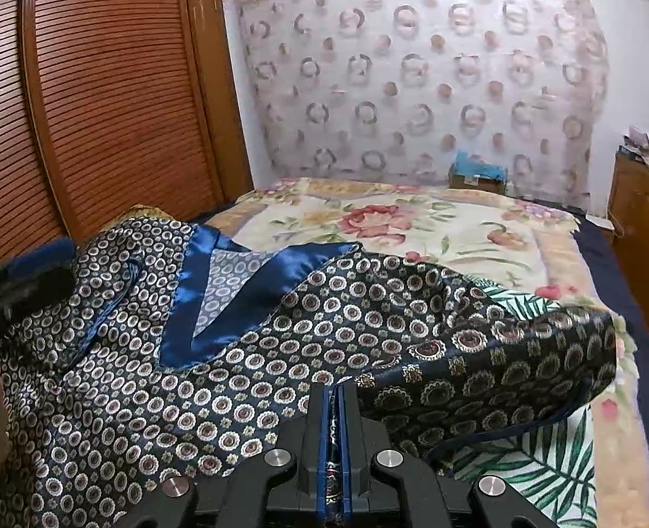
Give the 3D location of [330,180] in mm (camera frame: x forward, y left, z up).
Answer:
(1462, -25, 375)

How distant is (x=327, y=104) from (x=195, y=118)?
1.01 metres

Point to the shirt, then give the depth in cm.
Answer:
(240, 384), 23.3 cm

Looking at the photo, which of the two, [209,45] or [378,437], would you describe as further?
[209,45]

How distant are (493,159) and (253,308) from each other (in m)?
1.88

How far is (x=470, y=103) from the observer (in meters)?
1.62

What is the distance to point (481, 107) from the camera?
1.61 meters

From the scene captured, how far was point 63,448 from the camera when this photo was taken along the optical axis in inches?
7.13

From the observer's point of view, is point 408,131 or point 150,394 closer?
point 150,394

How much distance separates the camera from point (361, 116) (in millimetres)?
1914

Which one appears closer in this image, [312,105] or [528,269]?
[528,269]

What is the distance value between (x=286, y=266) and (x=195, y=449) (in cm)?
18.7

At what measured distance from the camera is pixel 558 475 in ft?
0.44

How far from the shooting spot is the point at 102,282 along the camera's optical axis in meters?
0.33

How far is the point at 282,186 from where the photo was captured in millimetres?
1441

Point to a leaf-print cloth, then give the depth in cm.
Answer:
(544, 459), 14.9 cm

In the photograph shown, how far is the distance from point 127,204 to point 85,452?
0.98 m

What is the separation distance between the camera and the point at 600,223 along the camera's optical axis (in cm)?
144.8

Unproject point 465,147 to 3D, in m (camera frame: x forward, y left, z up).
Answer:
(1.757, -0.814, 0.710)

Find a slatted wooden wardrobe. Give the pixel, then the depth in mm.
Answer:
(85, 106), 736 mm
